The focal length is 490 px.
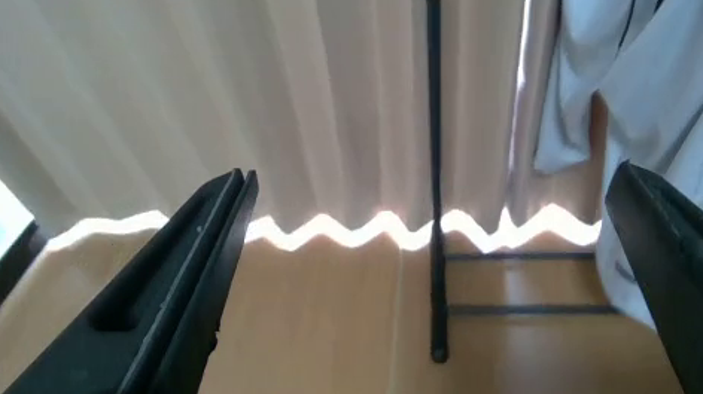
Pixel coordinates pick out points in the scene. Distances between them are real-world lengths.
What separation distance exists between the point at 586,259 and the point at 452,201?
37.8 centimetres

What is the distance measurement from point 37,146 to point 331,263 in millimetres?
829

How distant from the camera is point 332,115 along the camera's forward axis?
1101 millimetres

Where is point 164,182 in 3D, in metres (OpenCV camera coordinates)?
(-0.517, -0.042, 1.403)

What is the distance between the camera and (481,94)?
3.405ft

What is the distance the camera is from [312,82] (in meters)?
1.068

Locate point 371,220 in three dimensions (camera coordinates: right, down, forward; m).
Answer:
(0.062, 0.068, 1.408)

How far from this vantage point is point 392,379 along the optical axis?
1103 millimetres

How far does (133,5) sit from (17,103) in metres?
0.462

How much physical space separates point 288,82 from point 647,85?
731 millimetres

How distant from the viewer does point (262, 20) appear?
0.997 metres

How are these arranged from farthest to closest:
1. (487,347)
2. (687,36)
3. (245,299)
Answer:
(245,299) > (487,347) > (687,36)

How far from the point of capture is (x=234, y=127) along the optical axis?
47.96 inches

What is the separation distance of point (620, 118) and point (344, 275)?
0.823 meters

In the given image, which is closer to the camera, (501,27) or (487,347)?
(501,27)

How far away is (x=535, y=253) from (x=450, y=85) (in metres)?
0.511

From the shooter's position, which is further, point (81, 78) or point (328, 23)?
point (81, 78)

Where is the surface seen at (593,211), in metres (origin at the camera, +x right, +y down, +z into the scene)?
(0.619, 0.037, 1.184)

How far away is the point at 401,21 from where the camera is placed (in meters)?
0.913

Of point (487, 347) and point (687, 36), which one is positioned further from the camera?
point (487, 347)

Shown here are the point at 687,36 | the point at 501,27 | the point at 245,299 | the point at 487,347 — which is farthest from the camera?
the point at 245,299

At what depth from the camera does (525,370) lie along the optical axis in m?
1.051

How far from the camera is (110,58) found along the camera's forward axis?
1104 mm
